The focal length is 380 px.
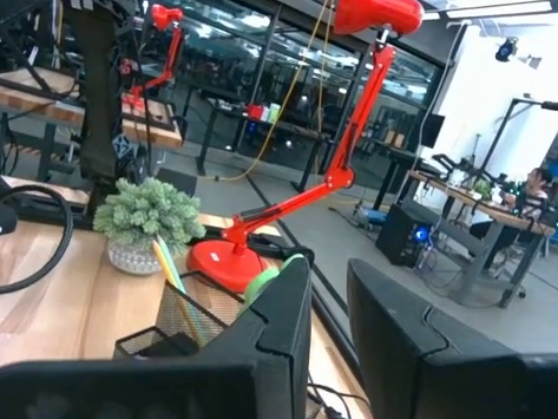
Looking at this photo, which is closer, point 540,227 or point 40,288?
point 40,288

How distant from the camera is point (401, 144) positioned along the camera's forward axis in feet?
14.888

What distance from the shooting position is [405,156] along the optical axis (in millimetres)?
4172

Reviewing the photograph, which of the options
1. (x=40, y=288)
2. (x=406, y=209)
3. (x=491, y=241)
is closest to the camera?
(x=40, y=288)

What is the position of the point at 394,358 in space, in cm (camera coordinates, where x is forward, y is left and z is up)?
(7.2, -2.2, -2.8)

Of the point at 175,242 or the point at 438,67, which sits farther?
the point at 438,67

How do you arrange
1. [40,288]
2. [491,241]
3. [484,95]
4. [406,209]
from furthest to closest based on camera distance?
[484,95], [406,209], [491,241], [40,288]

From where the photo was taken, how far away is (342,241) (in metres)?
3.665

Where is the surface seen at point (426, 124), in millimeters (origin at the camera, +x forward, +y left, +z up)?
(4161, -1637, 942)

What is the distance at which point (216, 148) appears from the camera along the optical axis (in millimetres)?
4870

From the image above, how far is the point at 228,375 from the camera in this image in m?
0.035

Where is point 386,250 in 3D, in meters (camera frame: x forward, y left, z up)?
(3.606, -1.023, -0.391)

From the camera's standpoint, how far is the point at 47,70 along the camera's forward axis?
209.1cm

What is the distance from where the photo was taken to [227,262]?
0.676 meters

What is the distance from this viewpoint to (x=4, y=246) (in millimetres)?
567

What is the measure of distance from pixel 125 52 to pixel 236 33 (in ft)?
14.932

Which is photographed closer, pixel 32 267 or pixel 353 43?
pixel 32 267

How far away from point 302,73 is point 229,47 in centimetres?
95.8

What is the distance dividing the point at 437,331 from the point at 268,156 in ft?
16.183

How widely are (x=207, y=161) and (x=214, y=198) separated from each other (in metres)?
1.259

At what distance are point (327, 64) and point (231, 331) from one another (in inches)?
206.26

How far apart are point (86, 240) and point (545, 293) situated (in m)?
4.724

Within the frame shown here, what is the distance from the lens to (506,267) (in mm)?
3491
